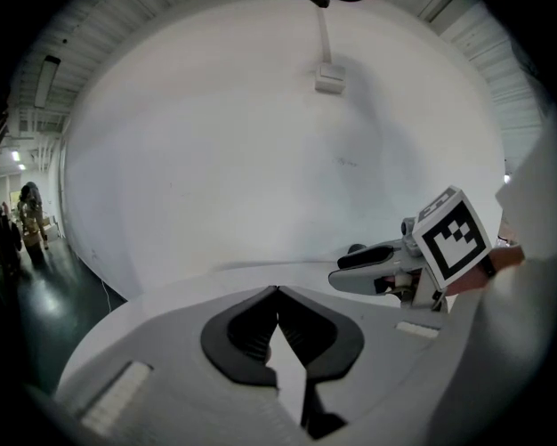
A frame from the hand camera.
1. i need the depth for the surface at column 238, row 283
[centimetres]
28.7 centimetres
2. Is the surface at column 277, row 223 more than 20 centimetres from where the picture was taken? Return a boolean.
true
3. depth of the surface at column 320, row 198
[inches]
15.0 inches
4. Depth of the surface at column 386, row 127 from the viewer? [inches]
12.2 inches
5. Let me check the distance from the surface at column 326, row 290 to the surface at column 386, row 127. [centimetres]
52.8 centimetres
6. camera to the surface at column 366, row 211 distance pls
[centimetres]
38.1 centimetres
